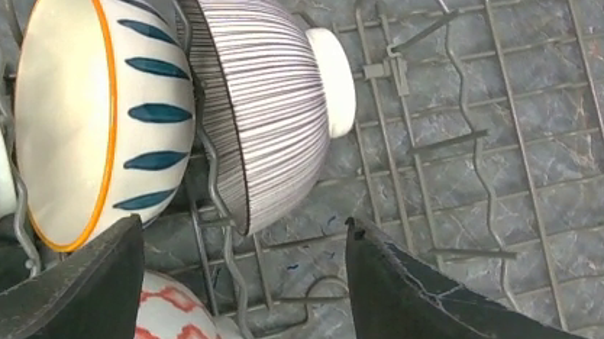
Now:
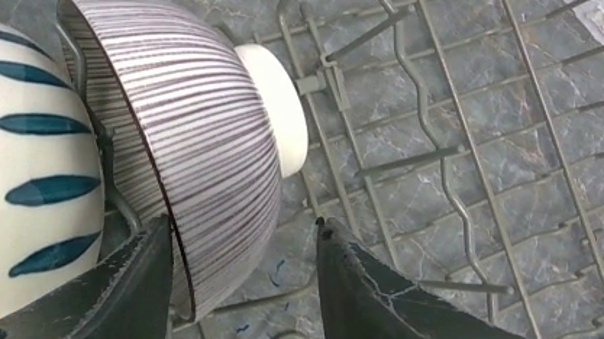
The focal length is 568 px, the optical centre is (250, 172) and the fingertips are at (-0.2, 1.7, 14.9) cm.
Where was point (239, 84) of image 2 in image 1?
[301, 54]
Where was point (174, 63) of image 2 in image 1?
[253, 32]
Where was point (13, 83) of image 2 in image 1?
[141, 37]
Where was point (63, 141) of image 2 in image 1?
[169, 80]
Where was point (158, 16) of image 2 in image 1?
out of view
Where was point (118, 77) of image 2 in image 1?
[214, 44]
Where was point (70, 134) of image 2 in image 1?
[175, 77]
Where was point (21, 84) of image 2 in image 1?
[145, 38]
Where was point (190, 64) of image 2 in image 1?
[264, 35]
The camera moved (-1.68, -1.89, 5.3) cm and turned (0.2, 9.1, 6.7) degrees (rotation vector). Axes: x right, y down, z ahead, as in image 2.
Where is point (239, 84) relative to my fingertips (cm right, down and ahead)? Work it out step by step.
Same point in image 1: (301, 54)
Lens distortion: small
Corrected for the turn = (301, 54) rotated by (-0.2, -9.1, -6.7) degrees = (197, 56)
Disparity in x = 197 - 239 = -42 px
Pixels from centre = 197 - 250 = -53 px
Depth = (focal length × move right - pixels from centre × move ahead) / disparity = (568 × (-1.68) - (-53) × 5.3) / (-42) = (-954.24 - (-280.9)) / (-42) = -673.34 / (-42) = 16.0 cm
Right of the camera = (x - centre x) × depth / focal length = (239 - 250) × 16.0 / 568 = -0.3 cm
Down from the camera = (y - centre y) × depth / focal length = (84 - 172) × 16.0 / 568 = -2.5 cm
Offset = (right, down, depth) - fingertips = (-0.3, -2.5, 16.0) - (-0.2, 1.7, 14.9) = (-0.1, -4.2, 1.1) cm
Is that point where the fingertips would close? no
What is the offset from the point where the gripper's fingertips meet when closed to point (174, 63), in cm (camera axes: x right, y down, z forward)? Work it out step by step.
Same point in image 1: (253, 32)
Lens distortion: small
Corrected for the turn = (253, 32) rotated by (-0.2, -9.1, -6.7) degrees = (146, 38)
Disparity in x = 146 - 174 = -28 px
Pixels from centre = 146 - 250 = -104 px
Depth = (focal length × move right - pixels from centre × move ahead) / disparity = (568 × (-1.68) - (-104) × 5.3) / (-28) = (-954.24 - (-551.2)) / (-28) = -403.04 / (-28) = 14.4 cm
Right of the camera = (x - centre x) × depth / focal length = (174 - 250) × 14.4 / 568 = -1.9 cm
Down from the camera = (y - centre y) × depth / focal length = (63 - 172) × 14.4 / 568 = -2.8 cm
Offset = (right, down, depth) - fingertips = (-1.9, -2.8, 14.4) - (-0.2, 1.7, 14.9) = (-1.7, -4.5, -0.5) cm
Is that point where the fingertips would close? no
